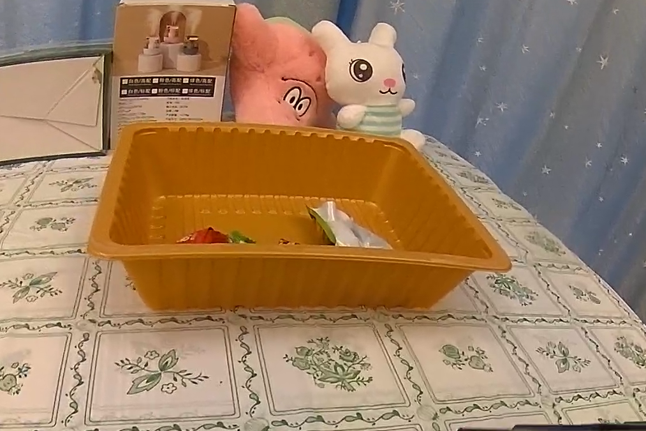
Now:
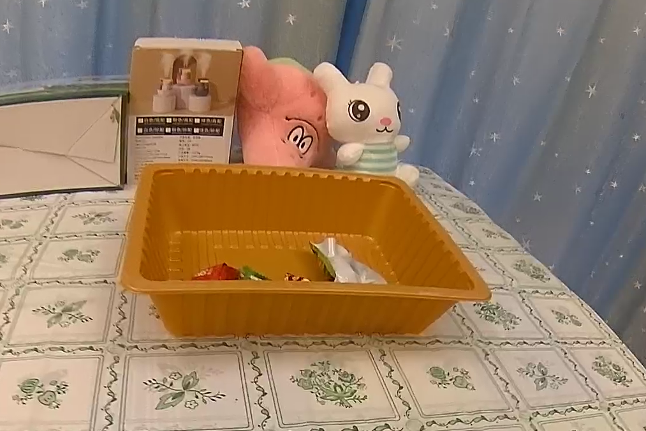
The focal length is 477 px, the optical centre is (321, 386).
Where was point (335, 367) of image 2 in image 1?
[336, 344]
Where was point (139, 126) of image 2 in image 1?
[124, 88]
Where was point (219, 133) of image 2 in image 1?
[210, 93]
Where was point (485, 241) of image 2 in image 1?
[496, 211]
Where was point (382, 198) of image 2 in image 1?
[386, 160]
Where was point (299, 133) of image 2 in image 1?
[296, 94]
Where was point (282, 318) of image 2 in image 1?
[275, 288]
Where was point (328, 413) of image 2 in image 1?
[328, 398]
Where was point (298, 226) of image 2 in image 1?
[294, 190]
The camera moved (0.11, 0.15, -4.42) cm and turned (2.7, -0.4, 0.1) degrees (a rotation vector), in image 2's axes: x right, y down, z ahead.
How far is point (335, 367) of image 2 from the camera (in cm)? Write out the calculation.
In image 1: (336, 344)
Lens distortion: small
With the camera's turn undone = (336, 344) rotated by (-2.7, 0.4, -0.1) degrees = (339, 367)
Disparity in x = 339 - 335 = 4 px, too small to triangulate
Depth by eye ~ 34.8 cm
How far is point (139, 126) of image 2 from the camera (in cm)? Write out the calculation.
In image 1: (124, 88)
Lens distortion: too large to triangulate
Depth by eye ~ 48.3 cm
